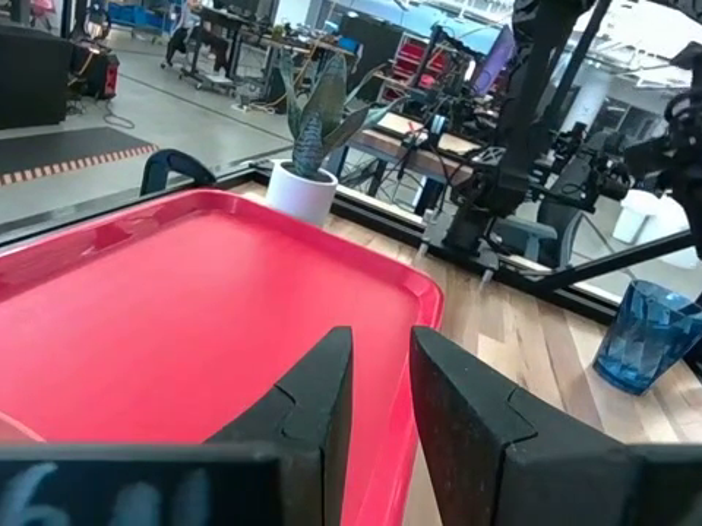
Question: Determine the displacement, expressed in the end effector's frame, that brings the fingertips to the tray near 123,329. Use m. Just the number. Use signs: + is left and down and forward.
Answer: (0.184, 0.118, 0.237)

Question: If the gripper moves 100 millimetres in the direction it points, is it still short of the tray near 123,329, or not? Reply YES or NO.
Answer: YES

